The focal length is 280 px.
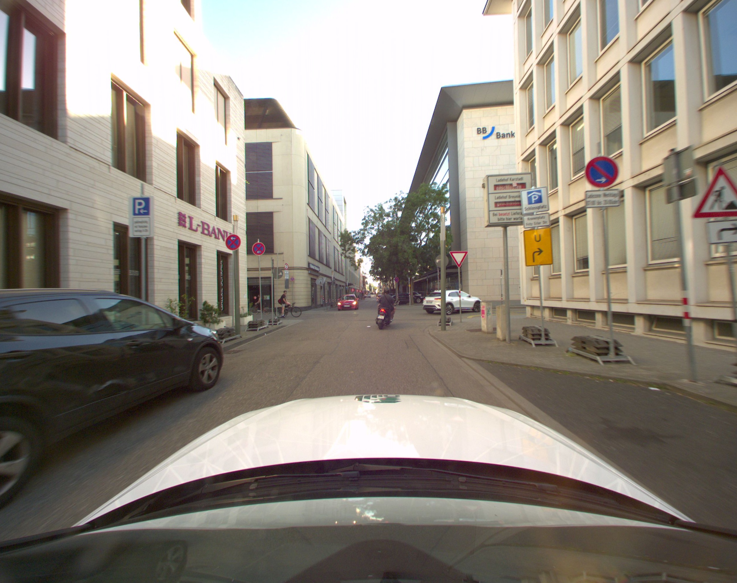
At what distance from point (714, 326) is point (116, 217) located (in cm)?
1455

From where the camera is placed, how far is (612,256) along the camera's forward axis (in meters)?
8.19

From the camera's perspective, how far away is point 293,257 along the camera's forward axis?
1064 inches

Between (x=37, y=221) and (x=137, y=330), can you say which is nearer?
(x=137, y=330)

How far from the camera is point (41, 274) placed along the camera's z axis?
6422 mm

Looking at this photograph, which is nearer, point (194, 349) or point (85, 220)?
point (194, 349)

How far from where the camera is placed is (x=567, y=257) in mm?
9805

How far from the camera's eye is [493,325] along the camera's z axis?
29.0 ft

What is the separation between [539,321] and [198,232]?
556 inches

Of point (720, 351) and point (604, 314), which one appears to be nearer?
point (720, 351)

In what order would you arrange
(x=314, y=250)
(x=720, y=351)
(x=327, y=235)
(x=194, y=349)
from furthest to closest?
1. (x=327, y=235)
2. (x=314, y=250)
3. (x=720, y=351)
4. (x=194, y=349)

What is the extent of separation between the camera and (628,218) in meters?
7.23

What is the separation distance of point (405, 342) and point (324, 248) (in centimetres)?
3219

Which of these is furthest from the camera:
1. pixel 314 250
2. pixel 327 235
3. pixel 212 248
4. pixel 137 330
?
pixel 327 235

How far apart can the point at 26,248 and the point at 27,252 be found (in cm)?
11

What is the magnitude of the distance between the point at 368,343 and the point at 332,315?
1069cm

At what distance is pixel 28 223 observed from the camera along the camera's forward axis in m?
5.85

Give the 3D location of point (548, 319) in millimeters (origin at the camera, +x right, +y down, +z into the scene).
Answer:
(7023, 1170, 11048)

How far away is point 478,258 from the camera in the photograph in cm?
3032

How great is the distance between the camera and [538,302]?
1147 centimetres

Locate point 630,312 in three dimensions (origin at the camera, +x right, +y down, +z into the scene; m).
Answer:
(6.83, 0.59, 7.32)

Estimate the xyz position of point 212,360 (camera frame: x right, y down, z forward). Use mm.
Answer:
(-2732, 1175, 4674)

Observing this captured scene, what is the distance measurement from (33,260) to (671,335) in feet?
47.6
